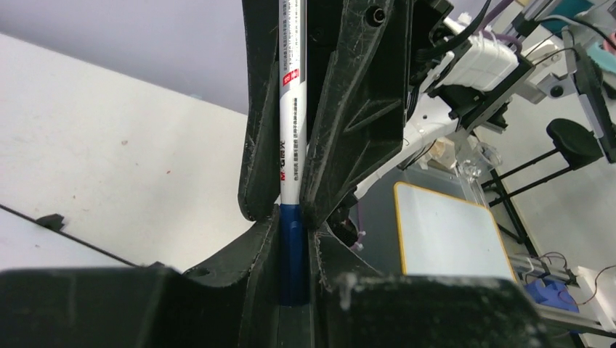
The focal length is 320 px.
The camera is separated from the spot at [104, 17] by 63 centimetres.
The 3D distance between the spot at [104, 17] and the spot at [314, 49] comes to 69 centimetres.
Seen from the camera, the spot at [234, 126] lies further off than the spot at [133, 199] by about 19 centimetres.
